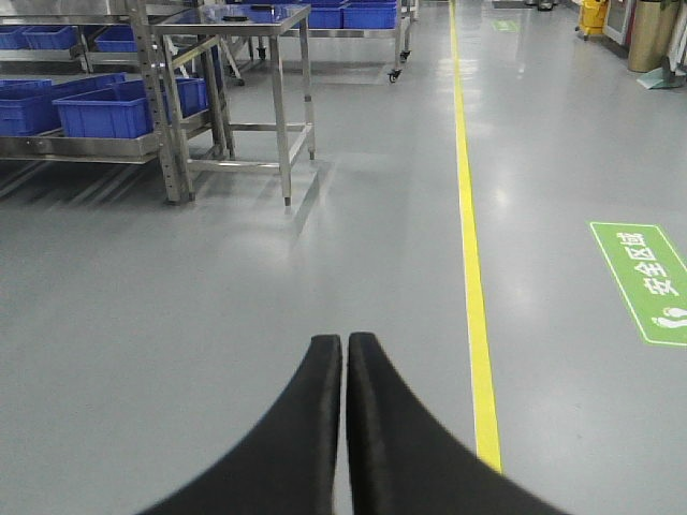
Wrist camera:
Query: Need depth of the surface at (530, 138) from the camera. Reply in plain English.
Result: 3.10 metres.
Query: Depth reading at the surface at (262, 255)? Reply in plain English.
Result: 2.05 metres from the camera.
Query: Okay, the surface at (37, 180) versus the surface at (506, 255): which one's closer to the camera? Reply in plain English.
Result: The surface at (506, 255), by the look of it.
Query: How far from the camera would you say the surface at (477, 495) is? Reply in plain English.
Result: Estimated at 0.06 metres.
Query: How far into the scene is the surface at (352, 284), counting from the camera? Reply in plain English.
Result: About 1.86 metres from the camera.
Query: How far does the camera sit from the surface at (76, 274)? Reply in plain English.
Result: The camera is 1.97 metres from the surface at (76, 274).
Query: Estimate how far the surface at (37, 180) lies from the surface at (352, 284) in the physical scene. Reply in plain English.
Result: Around 1.91 metres, point to point.
